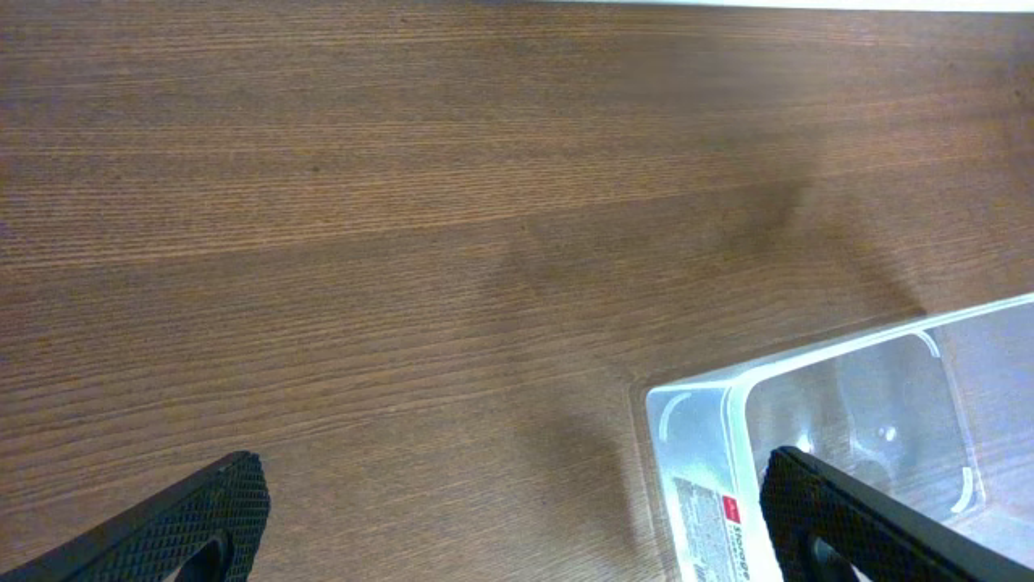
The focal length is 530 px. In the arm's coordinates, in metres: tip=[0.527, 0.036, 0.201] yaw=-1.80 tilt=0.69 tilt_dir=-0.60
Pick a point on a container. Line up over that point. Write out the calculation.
Container: pixel (899, 398)
Spot straight below the gripper: (405, 416)
Error right in the image ≈ 0.384 m
Error up in the image ≈ 0.012 m
Image right, in the arm's axes = (cos(yaw), sin(yaw)) = (cos(-1.80), sin(-1.80)) = (-0.227, -0.974)
Image up, in the arm's axes = (-sin(yaw), cos(yaw)) = (0.974, -0.227)
Move = error right × image right + error up × image up = 0.384 × (-0.227, -0.974) + 0.012 × (0.974, -0.227) = (-0.075, -0.377) m
Goal = tip + move = (0.527, 0.036) + (-0.075, -0.377) = (0.452, -0.341) m
Length of the move = √((-0.075)² + (-0.377)²) = 0.384 m
Lined up already (within 0.02 m)? 0.384 ≥ 0.02, so no
